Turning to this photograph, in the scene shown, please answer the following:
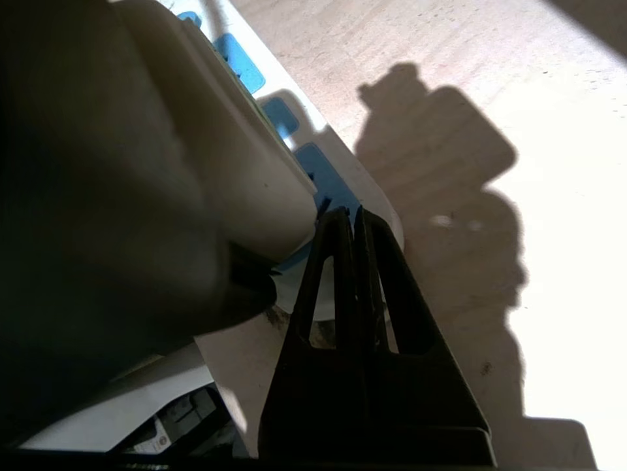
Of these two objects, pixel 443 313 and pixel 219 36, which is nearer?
pixel 443 313

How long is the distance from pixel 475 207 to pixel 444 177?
0.058ft

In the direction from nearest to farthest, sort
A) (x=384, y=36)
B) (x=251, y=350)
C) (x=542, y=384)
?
(x=542, y=384), (x=251, y=350), (x=384, y=36)

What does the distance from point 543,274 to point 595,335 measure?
25 mm

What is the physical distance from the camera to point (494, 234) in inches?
6.24

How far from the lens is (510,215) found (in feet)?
0.523

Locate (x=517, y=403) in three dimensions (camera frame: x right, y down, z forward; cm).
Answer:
(6.7, 5.6, 13.8)

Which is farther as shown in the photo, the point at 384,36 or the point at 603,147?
the point at 384,36

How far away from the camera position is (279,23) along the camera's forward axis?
220 millimetres

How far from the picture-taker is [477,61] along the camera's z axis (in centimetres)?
18.6

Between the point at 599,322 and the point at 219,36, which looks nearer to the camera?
the point at 599,322

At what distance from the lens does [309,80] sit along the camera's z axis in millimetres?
204

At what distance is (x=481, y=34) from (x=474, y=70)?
0.021m

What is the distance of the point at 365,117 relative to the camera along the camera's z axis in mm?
189

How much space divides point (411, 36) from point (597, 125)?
0.294 feet

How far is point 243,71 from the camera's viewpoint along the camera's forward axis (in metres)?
0.188

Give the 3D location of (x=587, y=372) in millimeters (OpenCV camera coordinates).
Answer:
(89, 45, 136)

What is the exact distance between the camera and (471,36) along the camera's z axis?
191mm

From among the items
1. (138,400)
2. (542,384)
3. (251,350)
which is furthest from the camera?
(138,400)

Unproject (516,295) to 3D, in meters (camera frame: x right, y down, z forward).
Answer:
(0.072, 0.021, 0.149)

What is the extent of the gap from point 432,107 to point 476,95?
0.063 ft

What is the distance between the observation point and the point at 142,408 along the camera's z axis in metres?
0.594

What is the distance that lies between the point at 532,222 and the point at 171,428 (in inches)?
23.59
